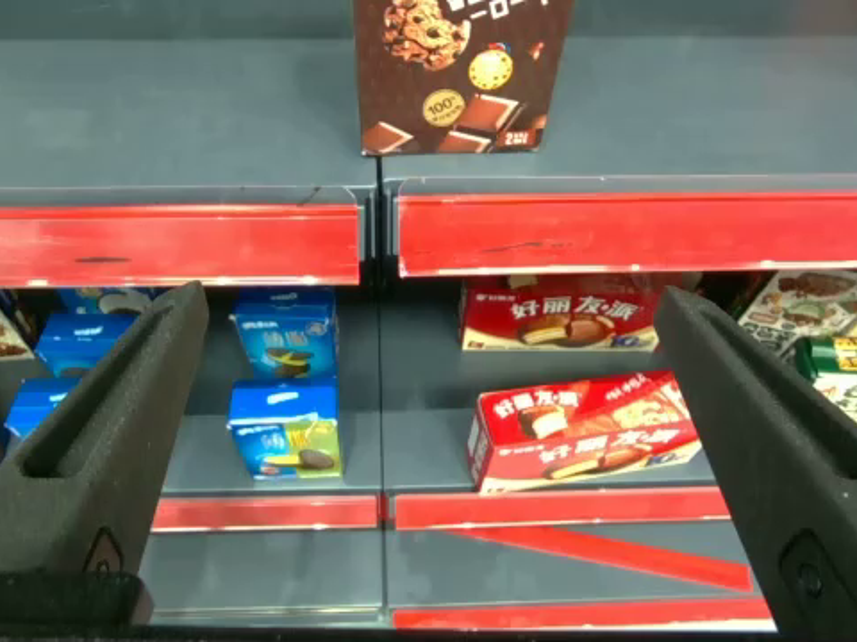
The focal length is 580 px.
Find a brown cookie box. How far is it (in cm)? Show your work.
Position in the image: (463, 74)
Opposite edges: (357, 78), (556, 78)
Apparent span = 556 − 357 = 199 px
Actual span ≈ 9.6 cm
Depth = focal length × actual span / apparent span = 580 × 9.6 / 199 = 28.0 cm
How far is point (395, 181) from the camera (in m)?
0.29
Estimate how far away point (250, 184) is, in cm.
28.7
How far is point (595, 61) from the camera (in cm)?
35.2
